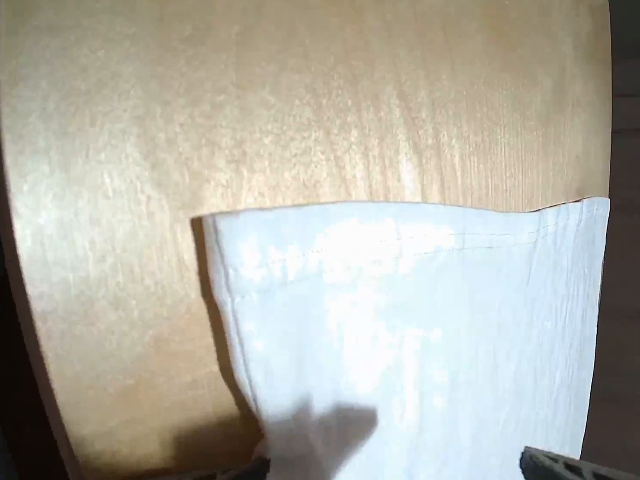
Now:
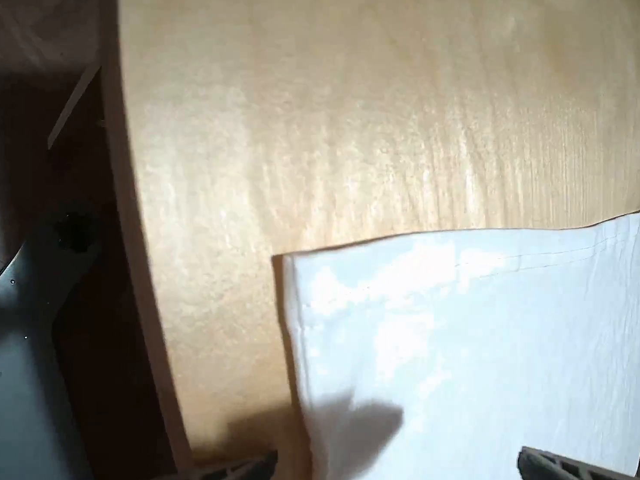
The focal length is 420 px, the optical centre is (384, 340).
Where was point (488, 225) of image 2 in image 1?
[425, 199]
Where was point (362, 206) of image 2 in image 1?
[279, 162]
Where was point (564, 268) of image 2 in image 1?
[504, 249]
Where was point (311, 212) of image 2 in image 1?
[216, 165]
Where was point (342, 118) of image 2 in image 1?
[254, 61]
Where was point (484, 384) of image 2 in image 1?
[425, 368]
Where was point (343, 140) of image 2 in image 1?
[255, 85]
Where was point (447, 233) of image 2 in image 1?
[384, 203]
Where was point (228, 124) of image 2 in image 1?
[115, 57]
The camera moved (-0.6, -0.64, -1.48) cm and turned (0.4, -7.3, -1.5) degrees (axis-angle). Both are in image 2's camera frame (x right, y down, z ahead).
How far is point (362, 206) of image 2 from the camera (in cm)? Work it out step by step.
Same point in image 1: (279, 162)
Lens distortion: small
With the camera's turn undone = (279, 162) rotated by (-0.4, 7.3, 1.5) degrees = (339, 167)
Shift in y = 167 - 206 = -39 px
Pixels from centre = 167 - 340 = -173 px
Depth = (focal length * move down - pixels from centre * move ahead) / shift = (420 * (-0.64) - (-173) * (-1.48)) / (-39) = (-268.8 - 256.04) / (-39) = -524.84 / (-39) = 13.5 cm
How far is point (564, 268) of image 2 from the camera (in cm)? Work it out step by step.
Same point in image 1: (504, 249)
Lens distortion: small
With the camera's turn undone = (504, 249) rotated by (-0.4, 7.3, 1.5) degrees = (567, 252)
Shift in y = 252 - 268 = -16 px
Pixels from centre = 252 - 340 = -88 px
Depth = (focal length * move down - pixels from centre * move ahead) / shift = (420 * (-0.64) - (-88) * (-1.48)) / (-16) = (-268.8 - 130.24) / (-16) = -399.04 / (-16) = 24.9 cm
